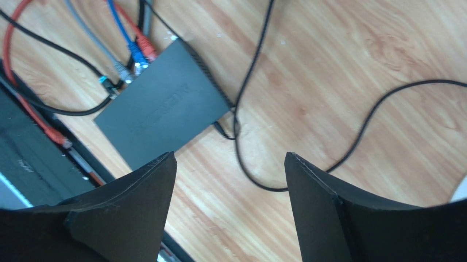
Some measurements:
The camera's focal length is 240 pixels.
### Is the tool tip left of the black lead located at (221, 129)? True or false?
false

### Along the direction of approach, how far does the black lead located at (221, 129) lie ahead of the tips, in cm? No need to be exact.
10 cm.

